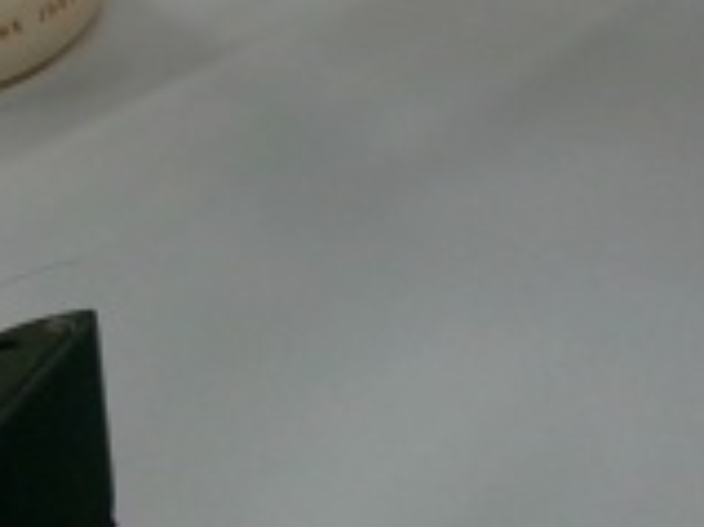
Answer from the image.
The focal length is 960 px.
What's the distance to the spot at (201, 236) from the camera position? Report lengths in mm. Spell it out. -> Two hundred forty-one millimetres.
Can you tell if the spot at (352, 183) is closer to the camera than the spot at (537, 360)? -> No.
If you stretched a string from the spot at (267, 449) straight to the spot at (126, 445), how long would it be? Report lengths in mm. Spell it out. -> Twenty-nine millimetres.
distance from camera to the spot at (126, 445)? Report lengths in mm. Spell it out. -> One hundred ninety-eight millimetres.
quick check: the spot at (564, 378) or the spot at (493, 42) closer to cam? -> The spot at (564, 378).
Tell me how far into the scene the spot at (267, 449) sits, measured from the camera. Report lengths in mm. Spell it out. -> One hundred ninety-nine millimetres.
